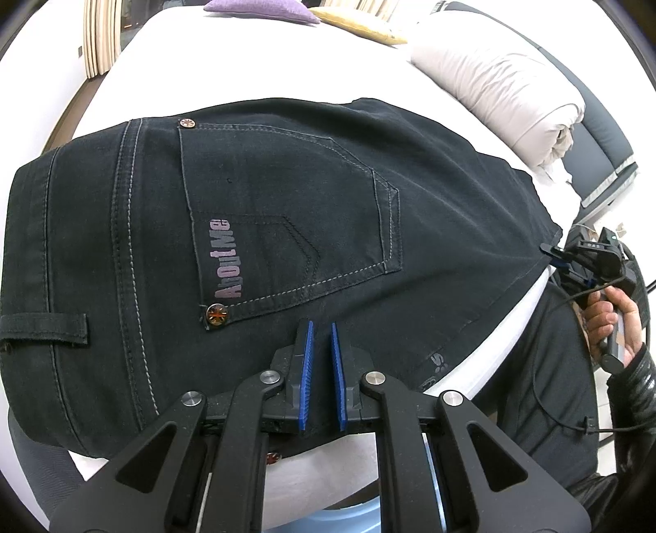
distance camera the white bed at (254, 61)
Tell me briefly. Approximately 10.5in.
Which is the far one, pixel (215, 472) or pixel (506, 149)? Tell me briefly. Probably pixel (506, 149).
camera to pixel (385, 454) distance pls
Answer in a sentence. The depth is 2.0in.
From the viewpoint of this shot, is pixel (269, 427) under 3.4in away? yes
